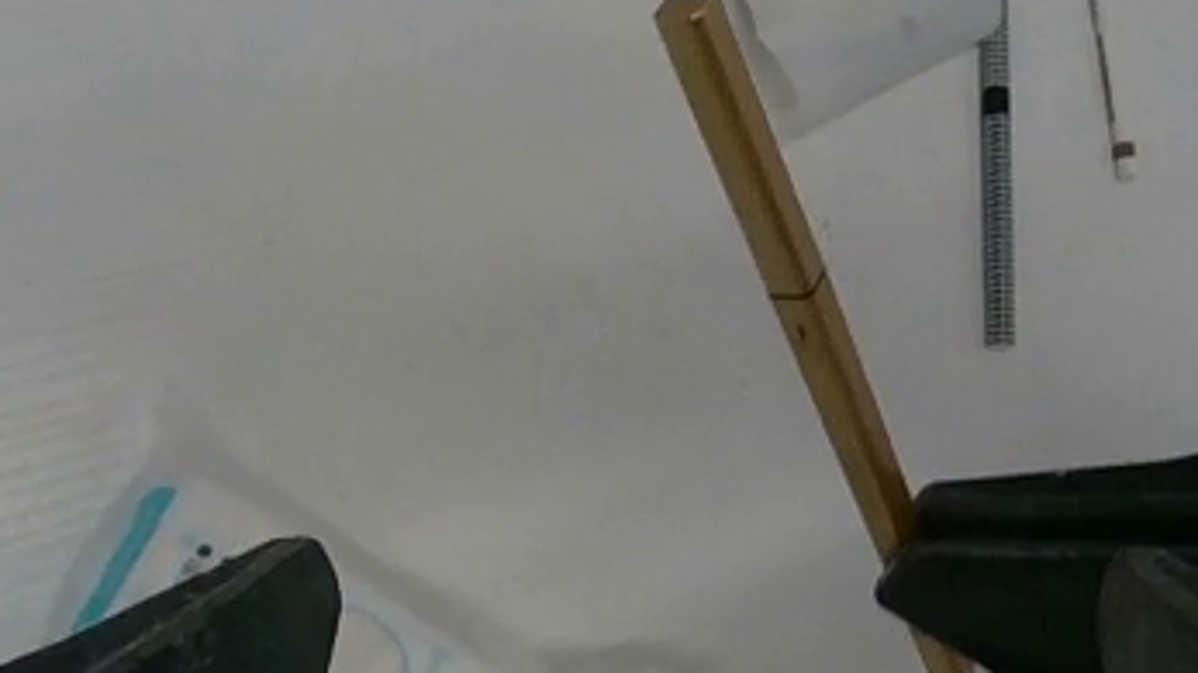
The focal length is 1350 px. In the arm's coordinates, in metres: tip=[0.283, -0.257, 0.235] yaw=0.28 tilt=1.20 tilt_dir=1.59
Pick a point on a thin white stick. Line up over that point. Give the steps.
Thin white stick: at (1120, 146)
Where the gripper would land: (252, 659)
Error right in the picture ≈ 0.294 m
Error up in the picture ≈ 0.202 m
Picture right, in the arm's axes = (cos(yaw), sin(yaw)) = (cos(0.28), sin(0.28)) = (0.961, 0.276)
Picture up, in the arm's axes = (-sin(yaw), cos(yaw)) = (-0.276, 0.961)
Move = error right × picture right + error up × picture up = 0.294 × (0.961, 0.276) + 0.202 × (-0.276, 0.961) = (0.227, 0.275) m
Target = tip + move = (0.283, -0.257) + (0.227, 0.275) = (0.510, 0.018) m
Distance to move = √(0.227² + 0.275²) = 0.357 m
Lined up to begin with (within 0.02 m)? 0.357 ≥ 0.02, so no
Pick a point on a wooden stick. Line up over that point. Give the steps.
Wooden stick: at (692, 18)
Where the gripper would land: (252, 659)
Error right in the picture ≈ -0.011 m, after correcting for the viewing angle (in raw pixels, the point is right of the landing spot)
Error up in the picture ≈ 0.058 m
Picture right, in the arm's axes = (cos(yaw), sin(yaw)) = (cos(0.28), sin(0.28)) = (0.961, 0.276)
Picture up, in the arm's axes = (-sin(yaw), cos(yaw)) = (-0.276, 0.961)
Move = error right × picture right + error up × picture up = -0.011 × (0.961, 0.276) + 0.058 × (-0.276, 0.961) = (-0.027, 0.053) m
Target = tip + move = (0.283, -0.257) + (-0.027, 0.053) = (0.256, -0.204) m
Distance to move = √((-0.027)² + 0.053²) = 0.059 m
Lined up to begin with (within 0.02 m)? 0.059 ≥ 0.02, so no
